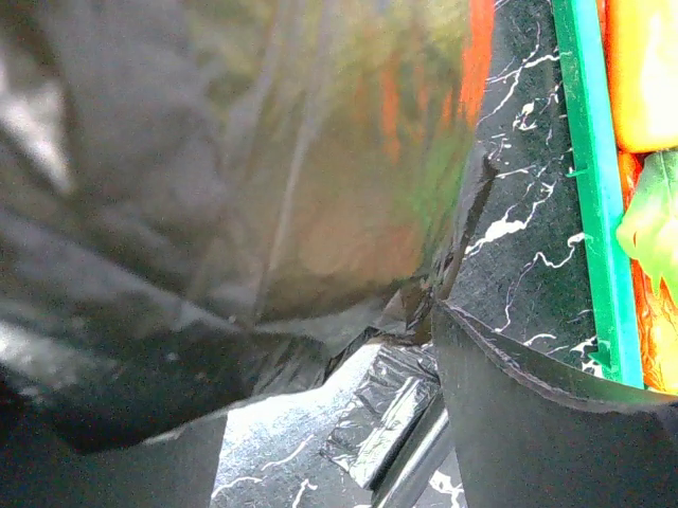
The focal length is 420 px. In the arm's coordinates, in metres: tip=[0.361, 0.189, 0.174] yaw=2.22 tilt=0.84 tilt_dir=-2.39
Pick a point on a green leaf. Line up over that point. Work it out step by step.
Green leaf: pixel (648, 228)
Going straight down, the gripper lands at: (367, 276)
Offset right in the picture ~ 0.159 m
Offset up in the picture ~ 0.031 m
Picture right, in the arm's axes = (cos(yaw), sin(yaw)) = (cos(2.22), sin(2.22)) = (-0.605, 0.797)
Picture up, in the arm's axes = (-sin(yaw), cos(yaw)) = (-0.797, -0.605)
Move = offset right * picture right + offset up * picture up = 0.159 * (-0.605, 0.797) + 0.031 * (-0.797, -0.605) = (-0.121, 0.108) m
Goal = tip + move = (0.361, 0.189) + (-0.121, 0.108) = (0.240, 0.297) m
Length of the move = sqrt((-0.121)**2 + 0.108**2) = 0.162 m
Lined up already (within 0.02 m)? 0.162 >= 0.02, so no
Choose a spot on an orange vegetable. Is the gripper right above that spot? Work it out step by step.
Orange vegetable: pixel (641, 26)
Going straight down, the gripper lands at: (367, 276)
Offset right in the picture ~ 0.146 m
Offset up in the picture ~ 0.133 m
Picture right, in the arm's axes = (cos(yaw), sin(yaw)) = (cos(2.22), sin(2.22)) = (-0.605, 0.797)
Picture up, in the arm's axes = (-sin(yaw), cos(yaw)) = (-0.797, -0.605)
Move = offset right * picture right + offset up * picture up = 0.146 * (-0.605, 0.797) + 0.133 * (-0.797, -0.605) = (-0.194, 0.036) m
Goal = tip + move = (0.361, 0.189) + (-0.194, 0.036) = (0.167, 0.225) m
Length of the move = sqrt((-0.194)**2 + 0.036**2) = 0.197 m
Lined up (within 0.02 m)? 0.197 >= 0.02, so no
